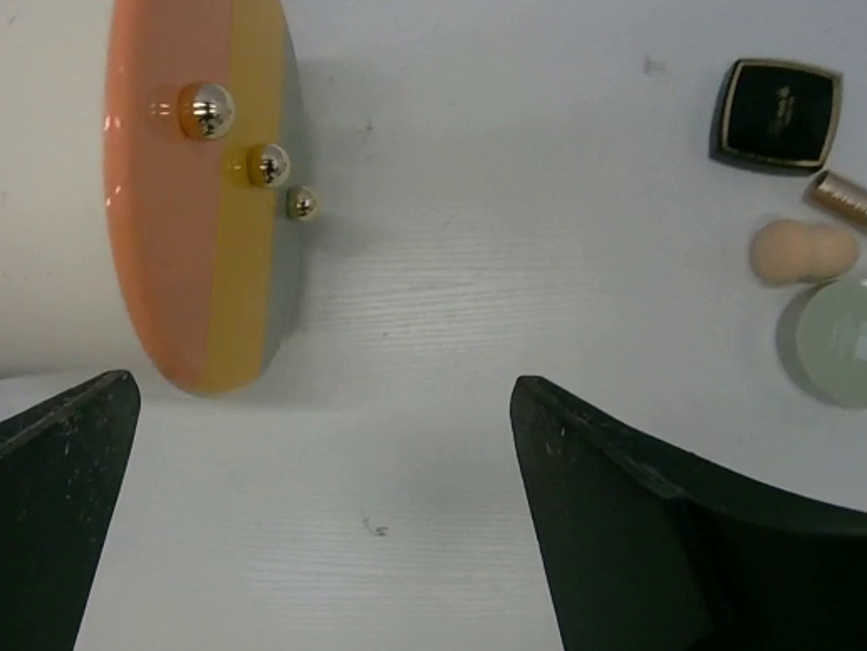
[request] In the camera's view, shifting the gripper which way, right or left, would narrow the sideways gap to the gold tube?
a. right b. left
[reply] a
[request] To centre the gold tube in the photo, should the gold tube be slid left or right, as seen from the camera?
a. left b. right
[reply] a
